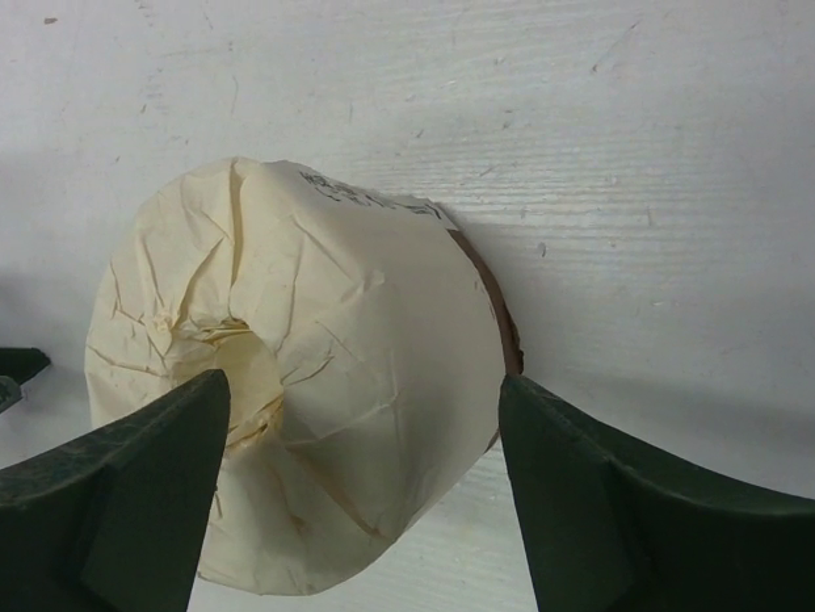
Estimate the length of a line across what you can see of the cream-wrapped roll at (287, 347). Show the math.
Physical size ~ 10.6 cm
Opposite edges: (171, 182), (411, 522)
Apparent size = sqrt((411 - 171)**2 + (522 - 182)**2) = 416 px
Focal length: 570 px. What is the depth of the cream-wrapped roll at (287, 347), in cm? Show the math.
Depth = focal length * physical size / apparent size = 570 * 10.6 / 416 = 14.5 cm
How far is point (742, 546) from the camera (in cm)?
5.2
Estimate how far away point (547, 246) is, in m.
0.218
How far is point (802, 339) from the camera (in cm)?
18.3
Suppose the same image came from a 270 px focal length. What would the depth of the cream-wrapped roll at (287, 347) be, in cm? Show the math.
Depth = focal length * physical size / apparent size = 270 * 10.6 / 416 = 6.9 cm
